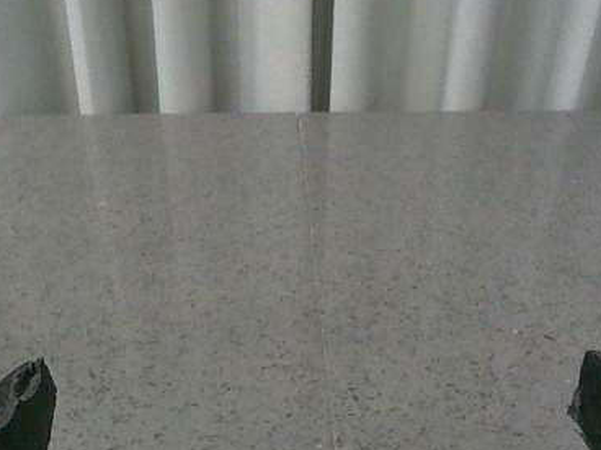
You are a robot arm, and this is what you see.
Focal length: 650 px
nearer the camera, point (456, 175) or point (507, 245): point (507, 245)
point (44, 406) distance from lens (m): 0.09
distance from camera to point (218, 18) (m): 0.66
more distant of point (105, 421) / point (544, 139): point (544, 139)
depth reading for point (414, 261) (m): 0.43
